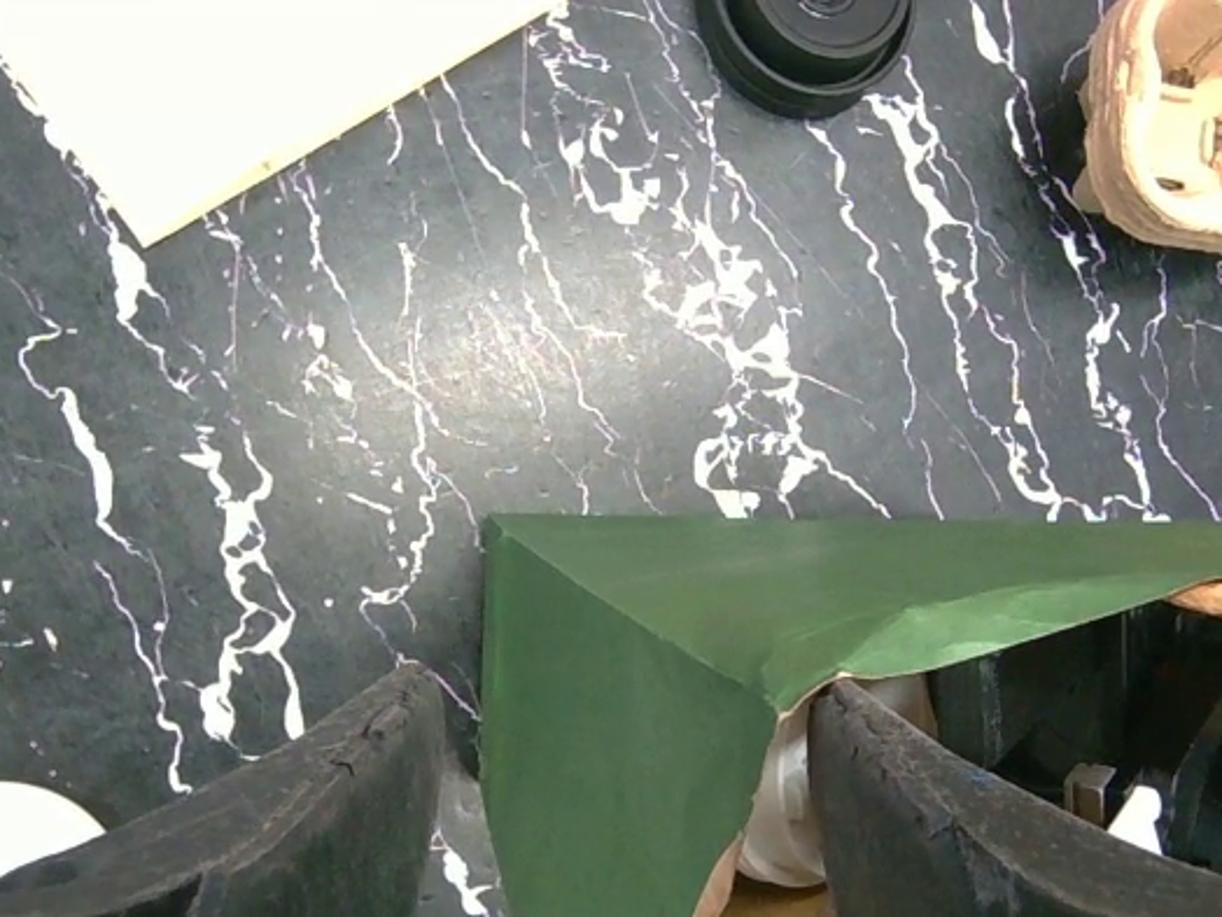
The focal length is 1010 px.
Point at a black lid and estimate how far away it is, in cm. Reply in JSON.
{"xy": [803, 52], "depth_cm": 39.1}
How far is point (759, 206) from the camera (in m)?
0.420
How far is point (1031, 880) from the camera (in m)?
0.072
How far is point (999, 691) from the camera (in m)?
0.179
